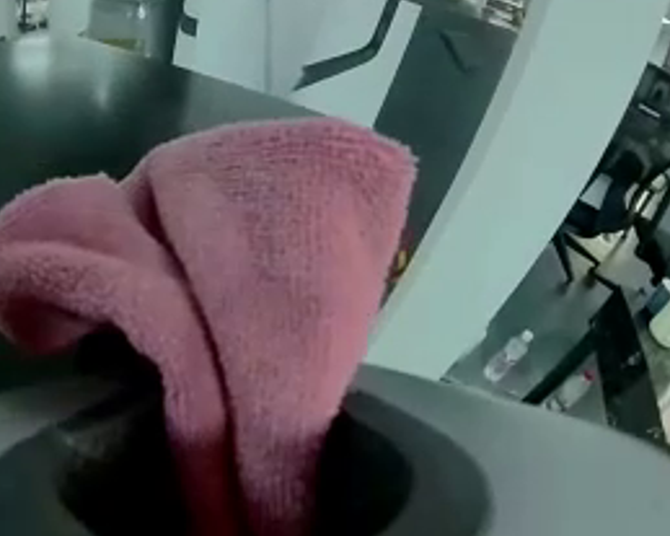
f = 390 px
How far off is the surface at x=228, y=45 from whoever took this picture, in cm? Round it. Digits only.
108

depth from camera for the surface at x=221, y=451
I need it in cm. Round it. Digits only.
9

Which is the more distant of the surface at x=213, y=6 and the surface at x=575, y=335?
surface at x=575, y=335

What depth would a depth sensor at the camera report for the surface at x=536, y=133, in cm? Round it. Digits only.
73

Tell me the distance between the camera and the surface at x=461, y=231. I need it in cm. Round it. Digits only.
91

I want to know how far the surface at x=262, y=45 is from the camera. I need it in cm. Round it. Digits only.
126

